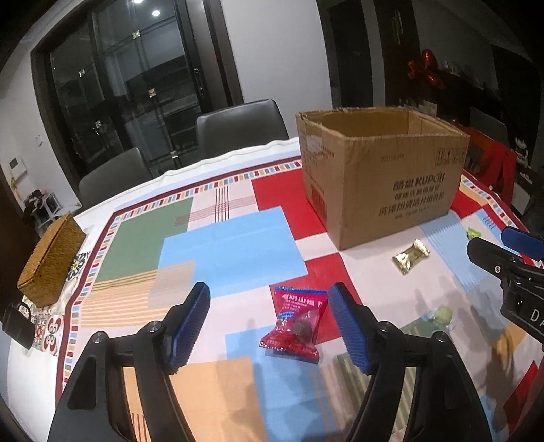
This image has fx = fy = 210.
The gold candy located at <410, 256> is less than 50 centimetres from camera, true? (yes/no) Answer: yes
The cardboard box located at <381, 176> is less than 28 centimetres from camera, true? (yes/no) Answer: yes
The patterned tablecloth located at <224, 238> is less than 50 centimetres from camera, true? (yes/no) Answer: yes
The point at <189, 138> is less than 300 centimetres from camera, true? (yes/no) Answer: yes
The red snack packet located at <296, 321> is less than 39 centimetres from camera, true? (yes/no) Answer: yes
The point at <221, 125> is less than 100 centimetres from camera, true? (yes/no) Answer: yes
